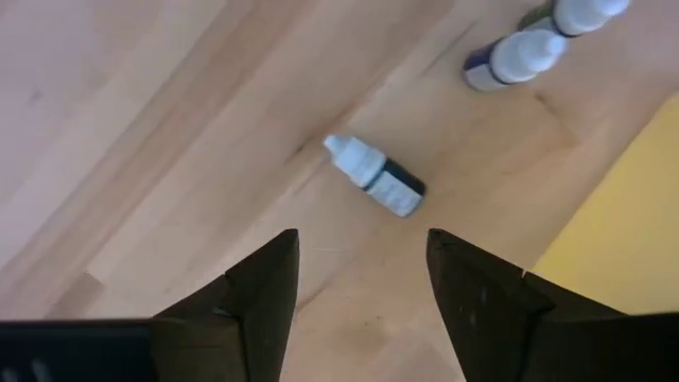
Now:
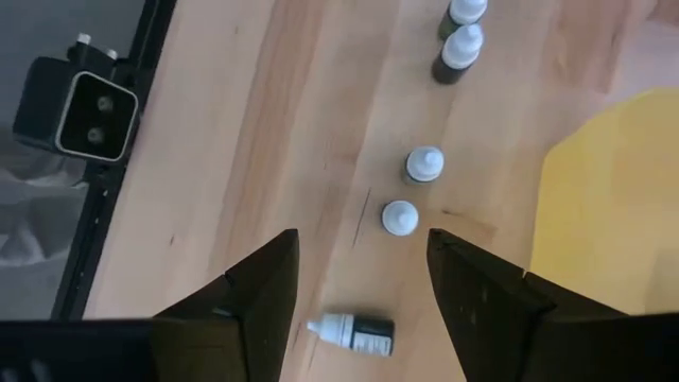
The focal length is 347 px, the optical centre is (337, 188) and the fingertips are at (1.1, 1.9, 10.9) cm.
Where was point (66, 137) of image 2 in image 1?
out of view
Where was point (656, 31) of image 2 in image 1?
out of view
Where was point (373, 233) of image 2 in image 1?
[449, 81]
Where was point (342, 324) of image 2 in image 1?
[370, 157]
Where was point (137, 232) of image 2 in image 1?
out of view
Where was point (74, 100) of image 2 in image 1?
out of view
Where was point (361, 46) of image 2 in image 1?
out of view
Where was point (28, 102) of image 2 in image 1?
out of view
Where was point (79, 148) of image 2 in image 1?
out of view
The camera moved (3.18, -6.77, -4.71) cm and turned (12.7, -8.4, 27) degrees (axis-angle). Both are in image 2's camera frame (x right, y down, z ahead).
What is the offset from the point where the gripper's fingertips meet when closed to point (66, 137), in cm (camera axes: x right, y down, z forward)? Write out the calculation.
Match in image 1: out of view, so can't triangulate
Depth by eye: about 17.2 cm
Right of the camera: about -13.6 cm
Down from the camera: about -2.6 cm
From the fingertips = (right, down, depth) - fingertips = (-13.6, -2.6, 17.2) - (1.1, 1.9, 10.9) = (-14.7, -4.5, 6.3) cm
Between the fingers? no
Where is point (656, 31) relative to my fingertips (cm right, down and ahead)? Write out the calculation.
Match in image 1: out of view, so can't triangulate
Depth by eye: about 20.2 cm
Right of the camera: about 18.8 cm
Down from the camera: about -9.2 cm
From the fingertips = (right, down, depth) - fingertips = (18.8, -9.2, 20.2) - (1.1, 1.9, 10.9) = (17.7, -11.1, 9.3) cm
Between the fingers? no
